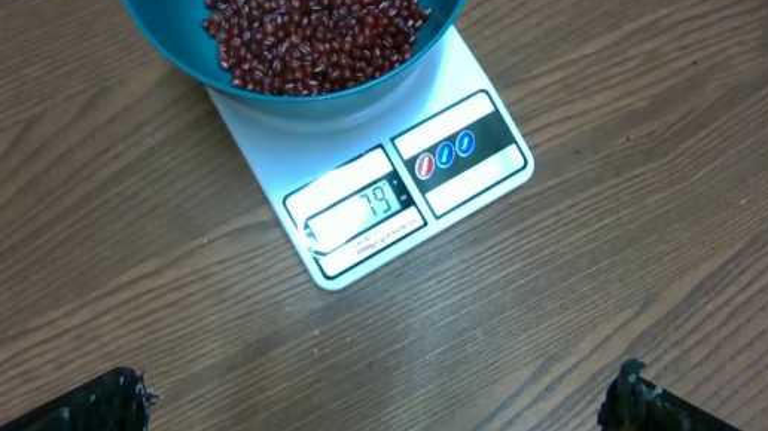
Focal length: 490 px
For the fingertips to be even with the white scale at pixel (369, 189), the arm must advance 196 millimetres.
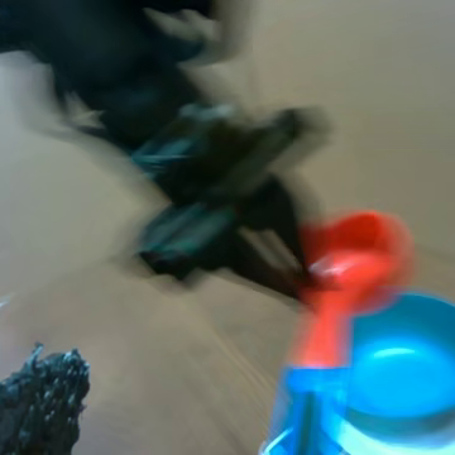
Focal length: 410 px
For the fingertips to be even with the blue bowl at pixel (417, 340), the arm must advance 290 millimetres.
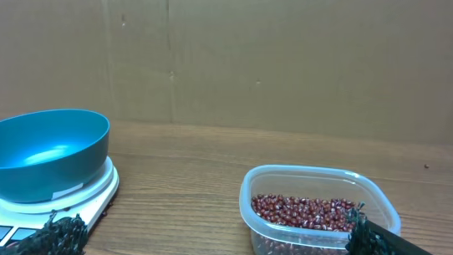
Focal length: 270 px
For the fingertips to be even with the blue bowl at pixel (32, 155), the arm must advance 274 millimetres.
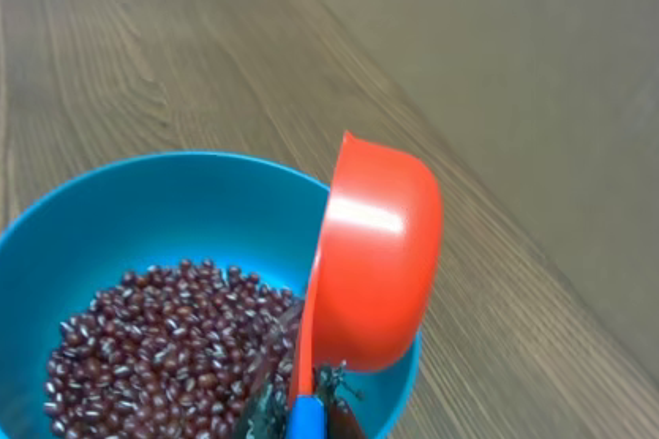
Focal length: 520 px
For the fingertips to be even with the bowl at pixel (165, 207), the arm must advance 173 millimetres.
